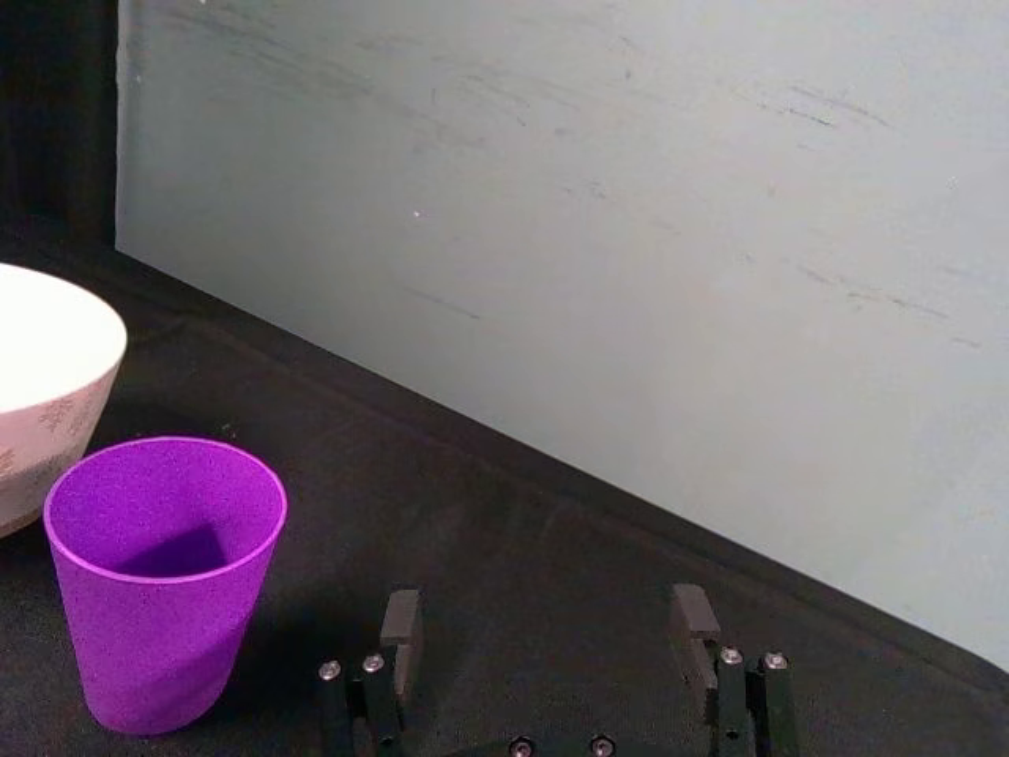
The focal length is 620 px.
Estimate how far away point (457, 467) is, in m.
0.393
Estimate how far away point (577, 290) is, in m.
0.702
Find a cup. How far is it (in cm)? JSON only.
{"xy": [163, 527], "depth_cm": 21.8}
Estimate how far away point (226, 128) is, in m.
0.768
